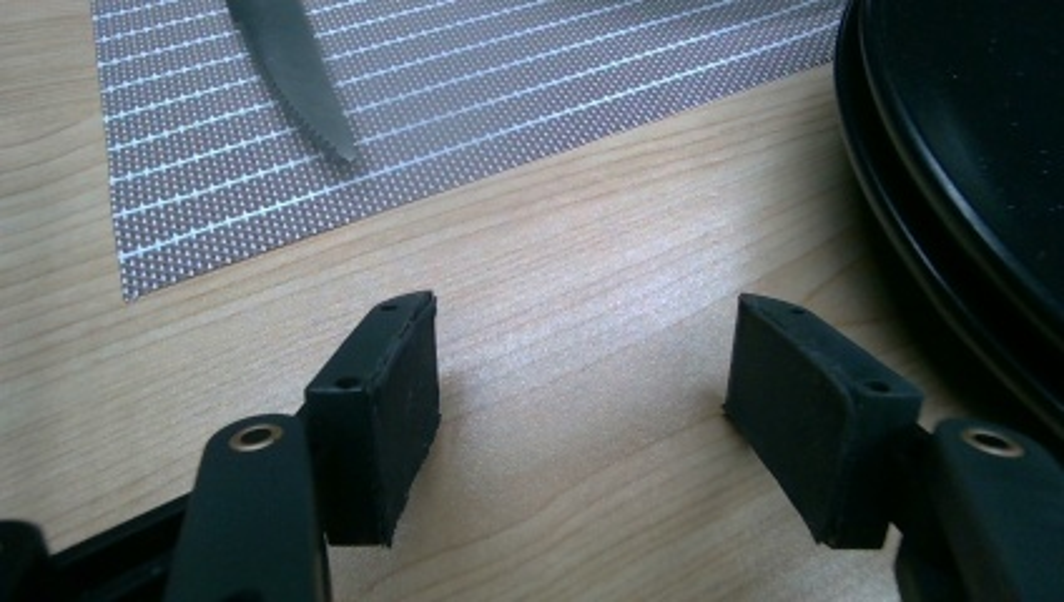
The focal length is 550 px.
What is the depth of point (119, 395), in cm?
10.7
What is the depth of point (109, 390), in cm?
10.8
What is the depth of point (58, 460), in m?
0.101
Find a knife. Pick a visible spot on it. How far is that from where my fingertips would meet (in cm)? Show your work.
Where the fingertips would meet: at (580, 338), depth ≈ 11.4 cm
Knife: at (319, 114), depth ≈ 14.1 cm
Forward = object depth - fingertip depth = 14.1 - 11.4 = 2.7 cm
Right of the fingertips ≈ -6.5 cm
Down from the fingertips ≈ -5.6 cm
Total distance = √(forward² + right² + down²) = √(2.7² + (-6.5)² + (-5.6)²) = 9.0 cm
